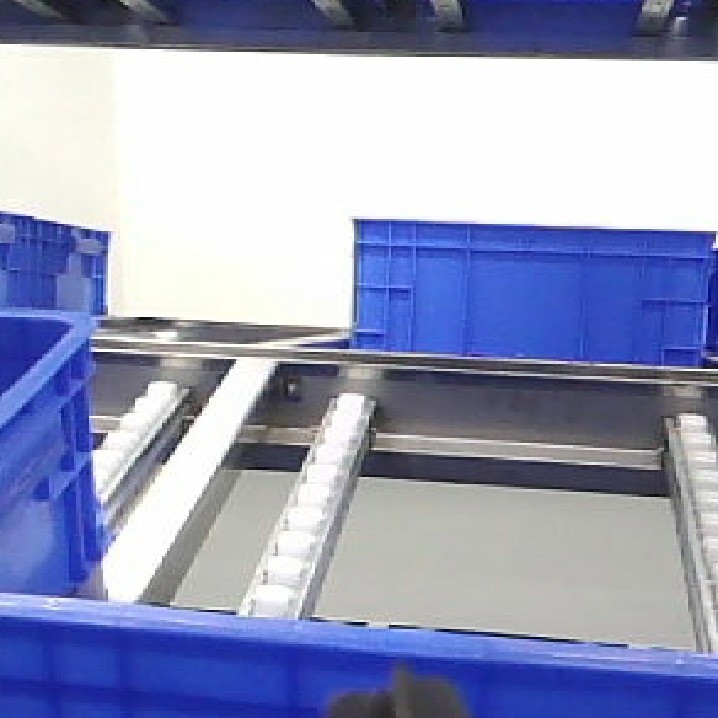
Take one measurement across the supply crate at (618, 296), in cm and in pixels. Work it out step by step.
Physical size ~ 39.5 cm
Edges: (354, 285), (708, 299)
Size in pixels = sqrt((708 - 354)**2 + (299 - 285)**2) = 354 px
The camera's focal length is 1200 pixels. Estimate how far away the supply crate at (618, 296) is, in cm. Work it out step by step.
Depth = focal length * physical size / size in pixels = 1200 * 39.5 / 354 = 133.9 cm
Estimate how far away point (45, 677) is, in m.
0.45
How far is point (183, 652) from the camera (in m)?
0.43
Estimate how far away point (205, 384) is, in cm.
105.6
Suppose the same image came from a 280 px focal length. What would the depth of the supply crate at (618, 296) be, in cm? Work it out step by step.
Depth = focal length * physical size / size in pixels = 280 * 39.5 / 354 = 31.2 cm
